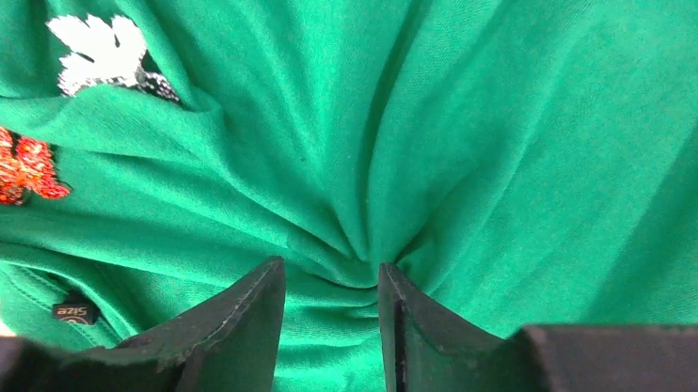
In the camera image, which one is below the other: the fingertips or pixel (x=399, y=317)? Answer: Pixel (x=399, y=317).
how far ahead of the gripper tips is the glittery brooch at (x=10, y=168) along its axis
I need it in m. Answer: Around 0.037 m.
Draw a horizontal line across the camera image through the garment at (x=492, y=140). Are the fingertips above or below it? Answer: Below.
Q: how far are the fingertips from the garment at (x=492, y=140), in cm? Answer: Around 7.1 cm.
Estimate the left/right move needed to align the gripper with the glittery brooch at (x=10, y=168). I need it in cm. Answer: 13.0 cm to the left.
